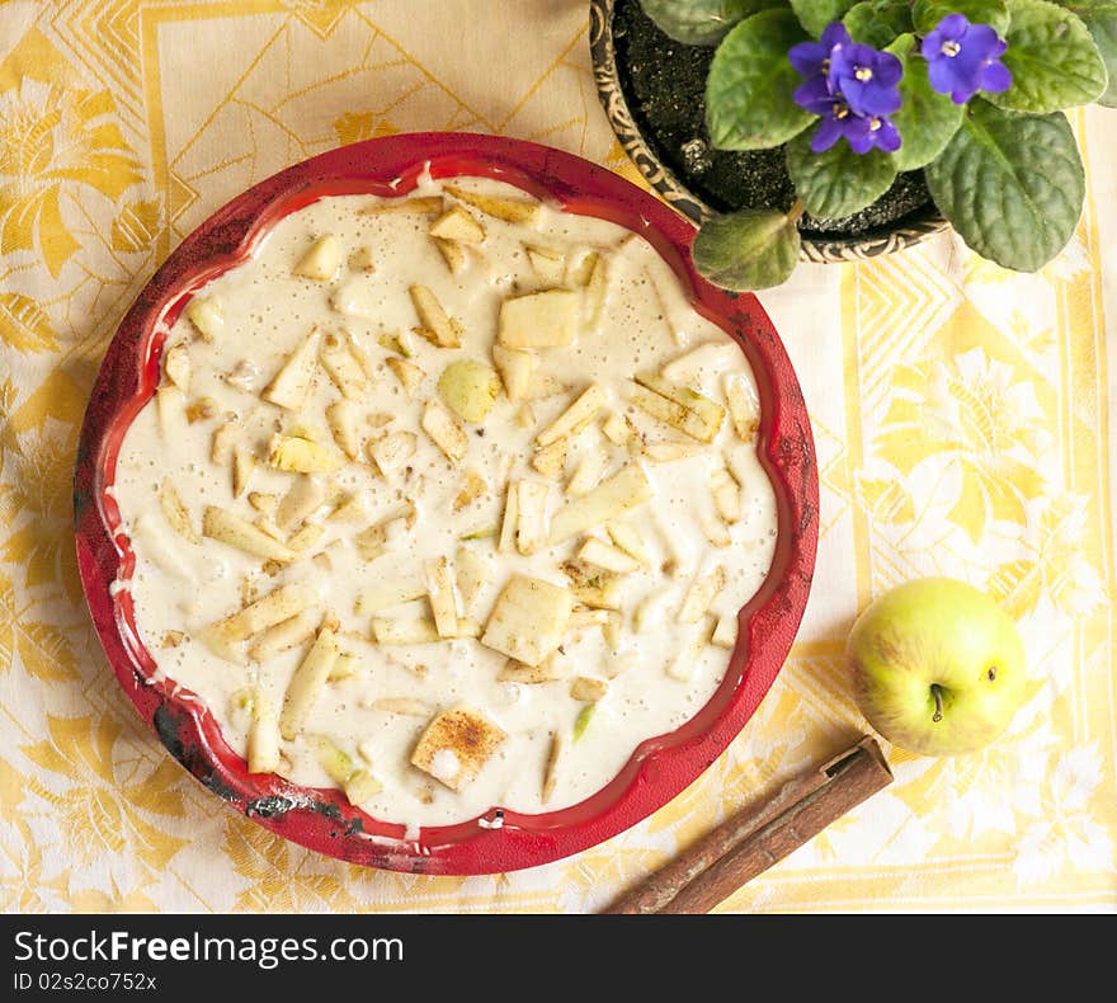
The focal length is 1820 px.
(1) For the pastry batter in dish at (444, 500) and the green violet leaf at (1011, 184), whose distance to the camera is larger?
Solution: The pastry batter in dish.
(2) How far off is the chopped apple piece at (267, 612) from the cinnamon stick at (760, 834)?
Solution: 215 mm.
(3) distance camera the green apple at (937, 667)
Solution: 684 mm.
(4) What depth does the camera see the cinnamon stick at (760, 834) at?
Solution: 720 mm.
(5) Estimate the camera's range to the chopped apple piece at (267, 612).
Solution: 661 mm.
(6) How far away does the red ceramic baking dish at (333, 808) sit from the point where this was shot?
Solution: 670 mm.
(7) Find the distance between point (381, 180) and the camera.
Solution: 655 mm.
